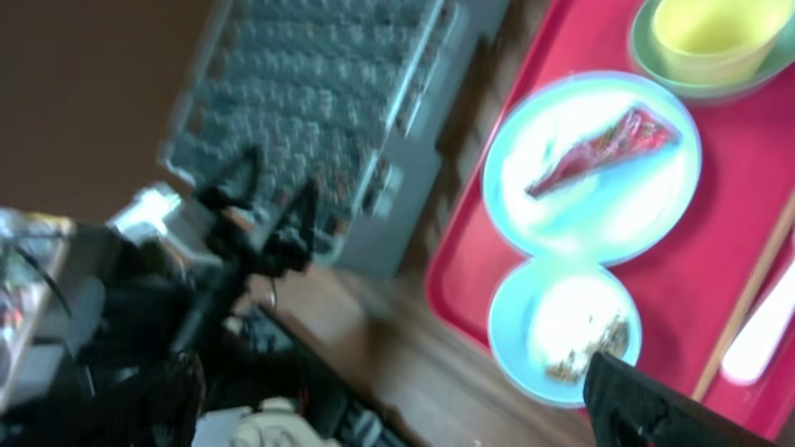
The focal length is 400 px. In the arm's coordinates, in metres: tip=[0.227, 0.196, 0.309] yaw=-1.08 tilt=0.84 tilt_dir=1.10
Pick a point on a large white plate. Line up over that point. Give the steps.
Large white plate: at (598, 221)
Spot straight below the gripper: (586, 332)
Error right in the image ≈ 0.017 m
Error up in the image ≈ 0.100 m
Image right, in the arm's axes = (cos(yaw), sin(yaw)) = (cos(-1.08), sin(-1.08)) = (0.471, -0.882)
Image up, in the arm's axes = (-sin(yaw), cos(yaw)) = (0.882, 0.471)
Move = error right × image right + error up × image up = 0.017 × (0.471, -0.882) + 0.100 × (0.882, 0.471) = (0.096, 0.032) m
New position = tip + move = (0.227, 0.196) + (0.096, 0.032) = (0.323, 0.228) m
Distance to move = √(0.096² + 0.032²) = 0.101 m
Lined up before moving (within 0.02 m)? 0.101 ≥ 0.02, so no
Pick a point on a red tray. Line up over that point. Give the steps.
Red tray: at (683, 279)
Spot straight below the gripper: (586, 332)
Error right in the image ≈ 0.075 m
Error up in the image ≈ 0.044 m
Image right, in the arm's axes = (cos(yaw), sin(yaw)) = (cos(-1.08), sin(-1.08)) = (0.471, -0.882)
Image up, in the arm's axes = (-sin(yaw), cos(yaw)) = (0.882, 0.471)
Move = error right × image right + error up × image up = 0.075 × (0.471, -0.882) + 0.044 × (0.882, 0.471) = (0.074, -0.045) m
New position = tip + move = (0.227, 0.196) + (0.074, -0.045) = (0.301, 0.151) m
Distance to move = √(0.074² + (-0.045)²) = 0.087 m
Lined up before moving (within 0.02 m)? 0.087 ≥ 0.02, so no
